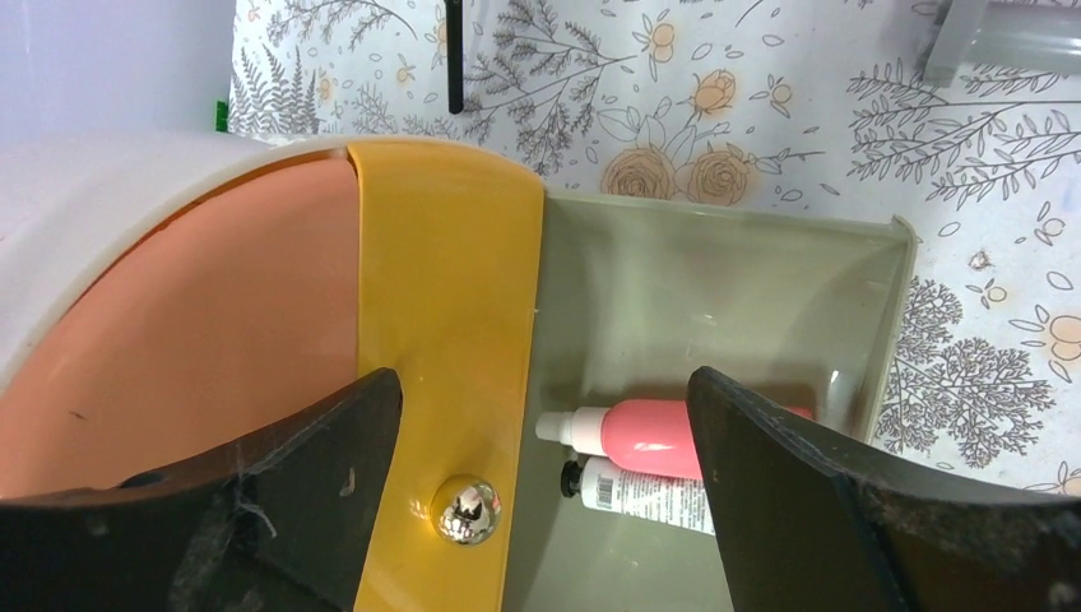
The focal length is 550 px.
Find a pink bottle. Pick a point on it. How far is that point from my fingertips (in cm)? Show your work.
Where the fingertips would meet: at (542, 380), depth: about 14.9 cm
Pink bottle: at (636, 432), depth: about 24.7 cm
Ahead = object depth - fingertip depth = 24.7 - 14.9 = 9.8 cm
Right of the fingertips: about 4.1 cm
Down from the fingertips: about 3.6 cm
Straight-line distance = sqrt(ahead^2 + right^2 + down^2) = sqrt(9.8^2 + 4.1^2 + 3.6^2) = 11.2 cm
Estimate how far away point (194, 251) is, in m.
0.108
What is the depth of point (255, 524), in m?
0.077
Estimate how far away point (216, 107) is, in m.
0.498
